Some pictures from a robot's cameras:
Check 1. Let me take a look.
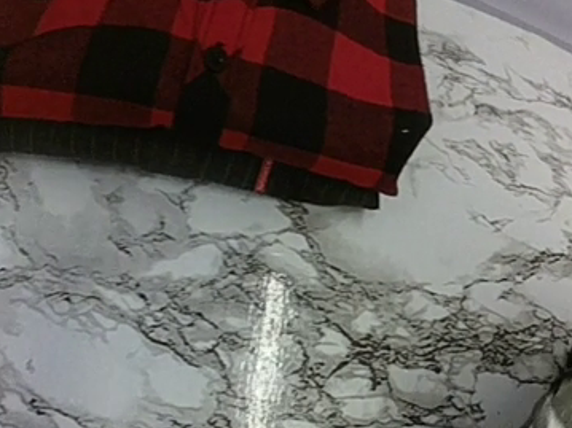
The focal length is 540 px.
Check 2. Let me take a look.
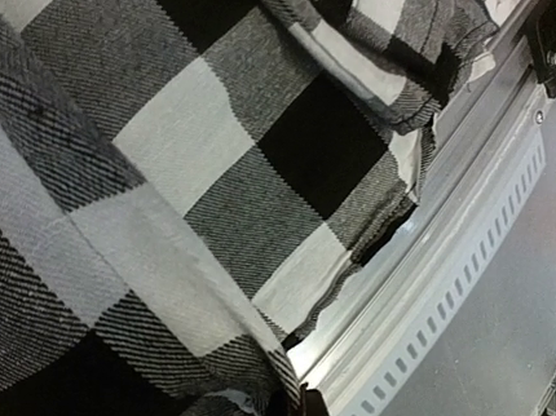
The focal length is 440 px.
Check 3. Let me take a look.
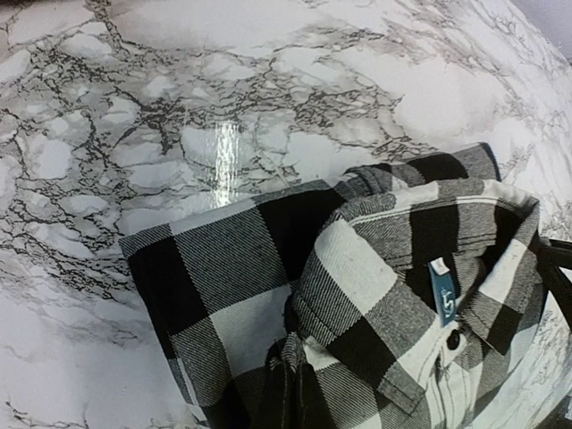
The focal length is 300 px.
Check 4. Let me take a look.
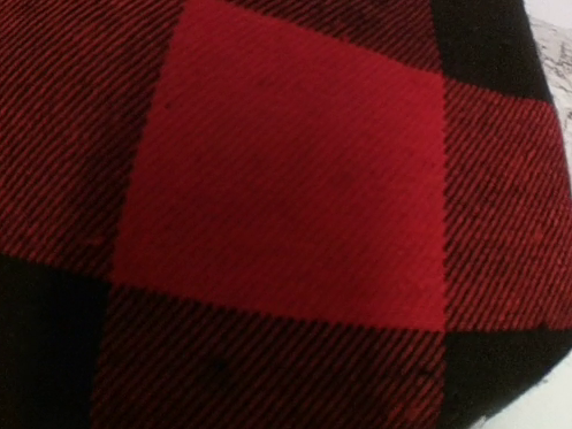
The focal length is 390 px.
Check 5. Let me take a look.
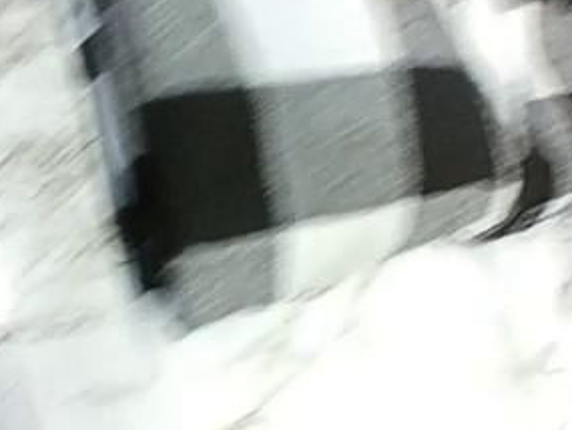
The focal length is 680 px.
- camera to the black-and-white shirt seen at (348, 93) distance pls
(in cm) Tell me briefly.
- Maybe 16.6 cm.
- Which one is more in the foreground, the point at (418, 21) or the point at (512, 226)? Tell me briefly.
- Looks like the point at (418, 21).
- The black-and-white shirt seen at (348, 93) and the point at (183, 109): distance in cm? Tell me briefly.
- Estimated: 4.2 cm.
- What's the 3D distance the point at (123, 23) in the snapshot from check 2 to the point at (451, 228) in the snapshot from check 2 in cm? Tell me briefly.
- Close to 20.3 cm.
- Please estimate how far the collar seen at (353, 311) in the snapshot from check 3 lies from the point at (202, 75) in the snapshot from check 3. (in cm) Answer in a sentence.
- I'd say 14.2 cm.
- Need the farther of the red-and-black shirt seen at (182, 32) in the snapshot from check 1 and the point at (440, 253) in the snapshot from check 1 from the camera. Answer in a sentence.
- I'd go with the point at (440, 253) in the snapshot from check 1.
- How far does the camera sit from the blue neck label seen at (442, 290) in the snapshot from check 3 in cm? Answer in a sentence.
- The blue neck label seen at (442, 290) in the snapshot from check 3 sits about 13.6 cm away.
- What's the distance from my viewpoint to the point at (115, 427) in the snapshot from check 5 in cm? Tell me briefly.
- Roughly 17.8 cm.
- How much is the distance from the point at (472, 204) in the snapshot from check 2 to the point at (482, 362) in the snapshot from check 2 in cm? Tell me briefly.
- Best guess: 15.4 cm.
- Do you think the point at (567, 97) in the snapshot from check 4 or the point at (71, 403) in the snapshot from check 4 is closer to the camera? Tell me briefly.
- Closer: the point at (71, 403) in the snapshot from check 4
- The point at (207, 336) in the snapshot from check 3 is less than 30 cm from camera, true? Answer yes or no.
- yes
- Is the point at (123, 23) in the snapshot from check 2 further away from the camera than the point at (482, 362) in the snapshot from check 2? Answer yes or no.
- no
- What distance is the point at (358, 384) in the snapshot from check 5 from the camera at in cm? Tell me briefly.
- 21.8 cm or so.
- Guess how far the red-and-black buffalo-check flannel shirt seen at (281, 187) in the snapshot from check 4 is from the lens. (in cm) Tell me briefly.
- 4.6 cm or so.
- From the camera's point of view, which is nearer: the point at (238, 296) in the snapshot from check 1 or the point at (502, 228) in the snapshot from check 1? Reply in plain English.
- Going with the point at (238, 296) in the snapshot from check 1.
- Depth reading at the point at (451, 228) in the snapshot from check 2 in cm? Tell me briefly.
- Somewhere near 23.8 cm.
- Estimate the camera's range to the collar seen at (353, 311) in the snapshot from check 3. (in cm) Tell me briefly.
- 11.3 cm or so.
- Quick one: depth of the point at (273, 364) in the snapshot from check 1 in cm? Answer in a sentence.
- The point at (273, 364) in the snapshot from check 1 sits about 27.7 cm away.
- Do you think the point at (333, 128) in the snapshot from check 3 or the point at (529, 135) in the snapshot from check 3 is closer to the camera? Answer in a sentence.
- The point at (333, 128) in the snapshot from check 3 is nearer.
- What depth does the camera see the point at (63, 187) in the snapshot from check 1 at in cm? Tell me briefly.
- Maybe 28.7 cm.
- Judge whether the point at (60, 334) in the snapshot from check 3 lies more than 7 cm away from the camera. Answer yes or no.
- yes
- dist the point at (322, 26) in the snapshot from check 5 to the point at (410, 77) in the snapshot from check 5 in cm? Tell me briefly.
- Best guess: 2.8 cm.
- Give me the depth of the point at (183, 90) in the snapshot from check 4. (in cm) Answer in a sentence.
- That's 4.6 cm.
